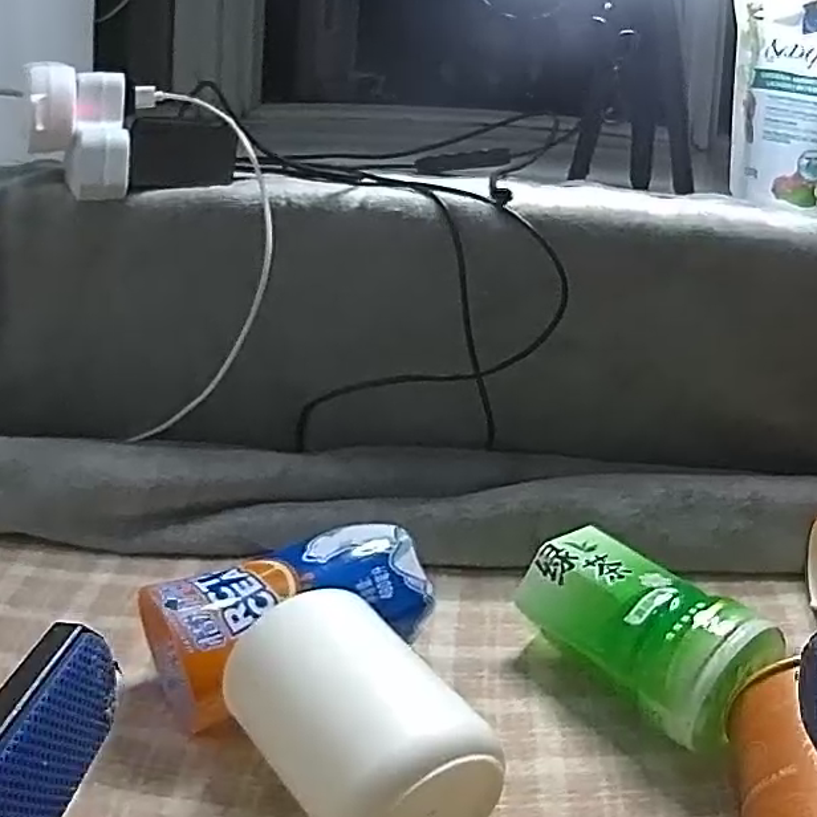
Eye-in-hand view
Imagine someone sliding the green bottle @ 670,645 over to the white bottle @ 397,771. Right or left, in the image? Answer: Left
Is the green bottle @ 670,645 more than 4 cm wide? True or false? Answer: True
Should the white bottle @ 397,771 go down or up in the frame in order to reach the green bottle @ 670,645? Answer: Up
